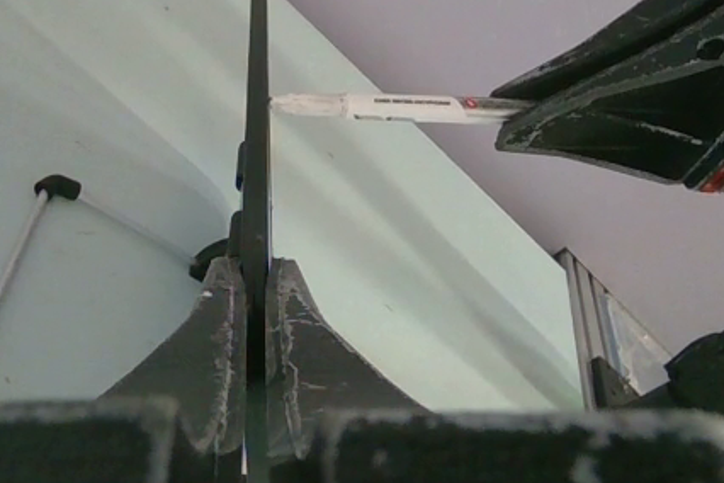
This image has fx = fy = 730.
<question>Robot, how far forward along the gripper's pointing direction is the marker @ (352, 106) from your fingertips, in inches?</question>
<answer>Approximately 5.0 in.</answer>
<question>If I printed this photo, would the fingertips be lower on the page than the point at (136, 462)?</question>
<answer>No.</answer>
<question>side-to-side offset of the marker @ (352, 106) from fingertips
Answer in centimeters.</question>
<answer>From here, 3.4 cm to the right.</answer>
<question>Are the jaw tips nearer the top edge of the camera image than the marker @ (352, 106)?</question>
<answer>No.</answer>
